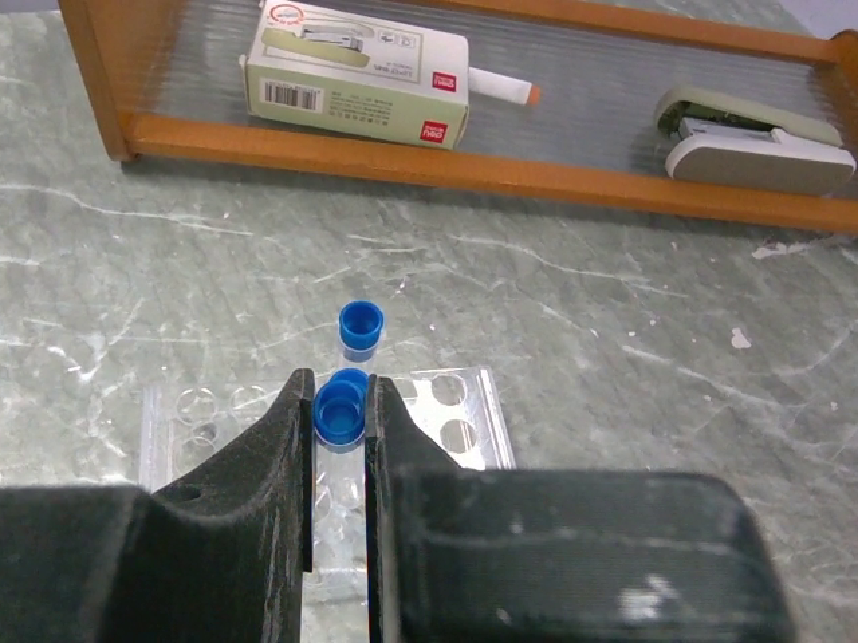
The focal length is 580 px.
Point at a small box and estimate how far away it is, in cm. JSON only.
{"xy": [354, 74], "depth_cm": 28.6}
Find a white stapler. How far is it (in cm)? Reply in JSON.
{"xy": [752, 146], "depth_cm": 31.3}
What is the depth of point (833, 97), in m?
0.420
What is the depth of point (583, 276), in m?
0.311
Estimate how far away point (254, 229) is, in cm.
29.5
